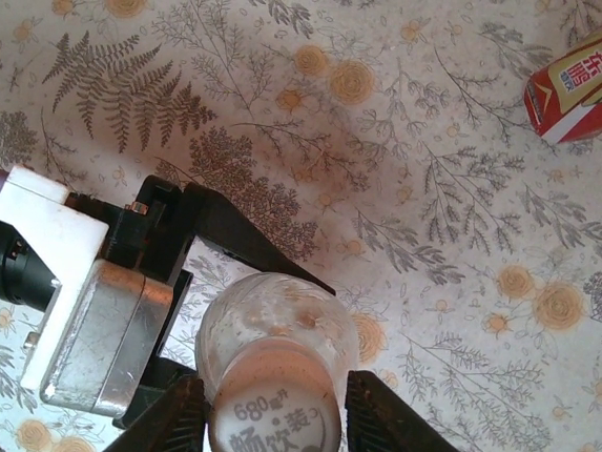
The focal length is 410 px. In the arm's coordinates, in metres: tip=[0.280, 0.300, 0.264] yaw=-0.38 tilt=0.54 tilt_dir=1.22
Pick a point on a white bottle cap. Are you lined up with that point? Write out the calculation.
White bottle cap: at (273, 433)
Where the gripper would land: (275, 393)
Gap right in the picture ≈ -0.001 m
Gap up in the picture ≈ -0.009 m
Picture right, in the arm's axes = (cos(yaw), sin(yaw)) = (cos(-0.38), sin(-0.38)) = (0.929, -0.371)
Picture up, in the arm's axes = (-sin(yaw), cos(yaw)) = (0.371, 0.929)
Move = gap right × picture right + gap up × picture up = -0.001 × (0.929, -0.371) + (-0.009) × (0.371, 0.929) = (-0.004, -0.008) m
Goal = tip + move = (0.280, 0.300) + (-0.004, -0.008) = (0.276, 0.292) m
Length of the move = √((-0.004)² + (-0.008)²) = 0.009 m
Lined up (within 0.02 m)? 0.009 < 0.02, so yes
